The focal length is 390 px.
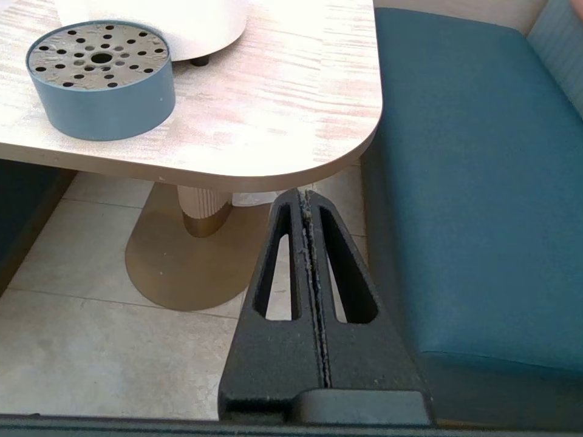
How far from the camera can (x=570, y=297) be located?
0.643 metres

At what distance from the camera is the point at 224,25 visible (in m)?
0.414

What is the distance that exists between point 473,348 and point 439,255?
0.508ft

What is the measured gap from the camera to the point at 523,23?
1335 millimetres

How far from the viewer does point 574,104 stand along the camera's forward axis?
1.017 metres

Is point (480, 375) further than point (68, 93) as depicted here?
Yes

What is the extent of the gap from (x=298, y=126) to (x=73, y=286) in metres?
0.925

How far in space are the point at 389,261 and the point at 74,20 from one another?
625mm

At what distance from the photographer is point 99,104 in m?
0.301

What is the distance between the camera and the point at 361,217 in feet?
4.266

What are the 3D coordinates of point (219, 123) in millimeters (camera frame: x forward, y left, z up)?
(361, 69, 89)

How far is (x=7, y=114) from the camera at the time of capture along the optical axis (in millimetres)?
329

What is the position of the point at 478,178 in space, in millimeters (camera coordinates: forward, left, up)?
(793, -365, 79)

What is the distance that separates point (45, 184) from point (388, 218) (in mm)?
949

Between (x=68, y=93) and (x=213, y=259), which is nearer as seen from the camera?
(x=68, y=93)

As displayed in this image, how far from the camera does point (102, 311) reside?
38.58 inches

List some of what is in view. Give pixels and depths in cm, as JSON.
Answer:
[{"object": "round blue drip tray", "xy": [101, 79], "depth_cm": 30.8}]

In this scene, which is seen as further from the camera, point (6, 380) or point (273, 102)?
point (6, 380)
